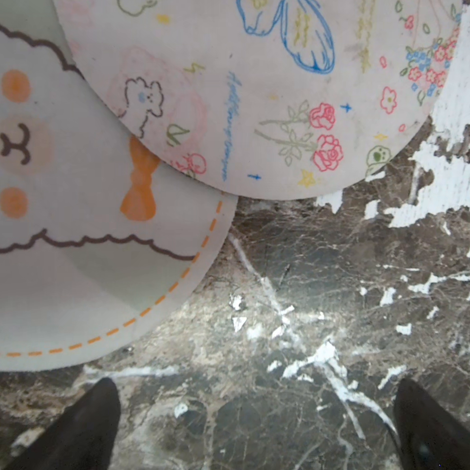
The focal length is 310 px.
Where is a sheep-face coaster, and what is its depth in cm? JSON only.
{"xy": [266, 54], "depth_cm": 13.4}
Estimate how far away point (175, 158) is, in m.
0.130
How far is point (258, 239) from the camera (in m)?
0.149
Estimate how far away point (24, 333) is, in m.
0.129
